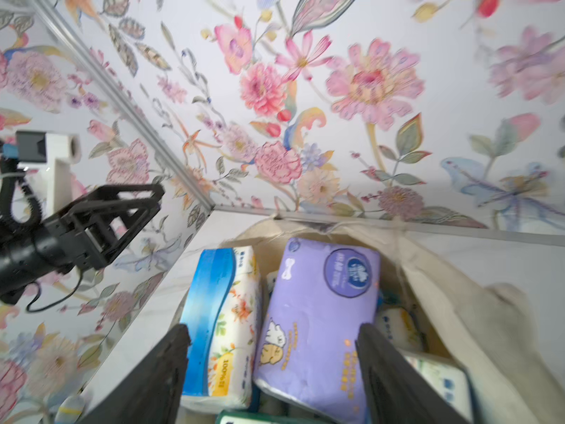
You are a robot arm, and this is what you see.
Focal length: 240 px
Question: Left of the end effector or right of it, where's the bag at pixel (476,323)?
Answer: Right.

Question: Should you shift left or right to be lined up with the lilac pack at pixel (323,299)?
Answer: Right.

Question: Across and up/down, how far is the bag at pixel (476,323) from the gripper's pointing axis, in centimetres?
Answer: 13.5 centimetres to the right; 4.9 centimetres down.

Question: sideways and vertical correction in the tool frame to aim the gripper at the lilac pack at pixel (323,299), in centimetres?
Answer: 4.7 centimetres to the right; 8.6 centimetres down.

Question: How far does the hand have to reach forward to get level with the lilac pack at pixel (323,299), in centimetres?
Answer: 9.9 centimetres.

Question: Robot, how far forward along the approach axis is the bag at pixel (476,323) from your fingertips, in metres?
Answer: 0.047 metres.

